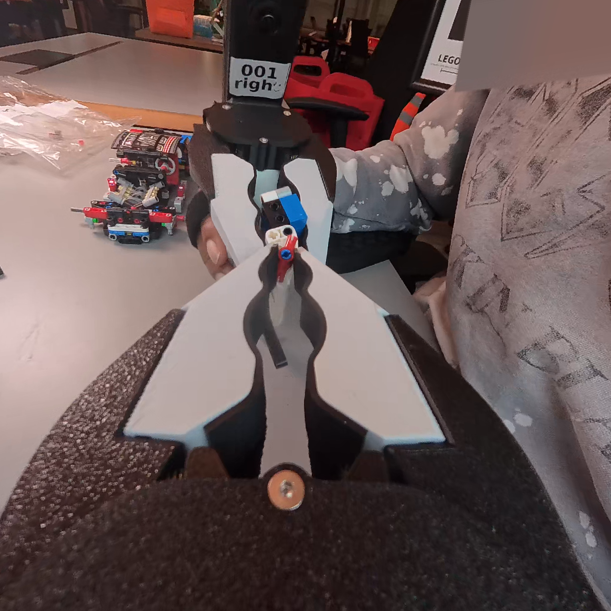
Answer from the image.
Input: Find how much deeper point column 43, row 142 is than point column 6, row 383 in this image. [mm]
Output: approximately 199 millimeters
Input: farther from camera: point column 392, row 125 or point column 393, row 447?
Output: point column 392, row 125
Input: I want to know how far point column 190, row 181 is from point column 576, row 234. [mm]
Output: approximately 445 millimeters
Input: Work out how far point column 233, row 100 is from the camera's viewpoint. [mm]
Output: approximately 218 millimeters
